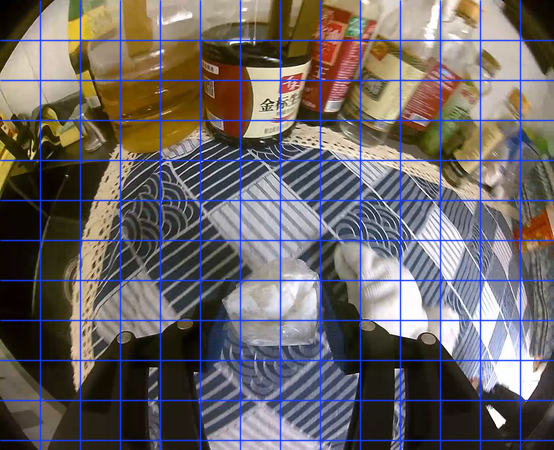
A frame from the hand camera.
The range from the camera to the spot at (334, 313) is eighty-five millimetres.
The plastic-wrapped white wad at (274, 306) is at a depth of seventy-eight millimetres.
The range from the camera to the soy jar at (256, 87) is one hundred thirty-seven millimetres.
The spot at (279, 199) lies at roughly one hundred ninety-two millimetres from the camera.
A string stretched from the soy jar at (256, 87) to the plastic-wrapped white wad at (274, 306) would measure one hundred fifty-three millimetres.
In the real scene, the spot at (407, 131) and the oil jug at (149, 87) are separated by three hundred eight millimetres, point to point.
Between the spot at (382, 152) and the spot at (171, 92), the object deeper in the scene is the spot at (382, 152).
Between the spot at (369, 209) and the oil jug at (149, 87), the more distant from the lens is the spot at (369, 209).
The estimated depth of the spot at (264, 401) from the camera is one hundred twenty-eight millimetres.
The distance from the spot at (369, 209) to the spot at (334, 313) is one hundred forty-seven millimetres.
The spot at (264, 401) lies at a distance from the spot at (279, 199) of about one hundred seventy-four millimetres.
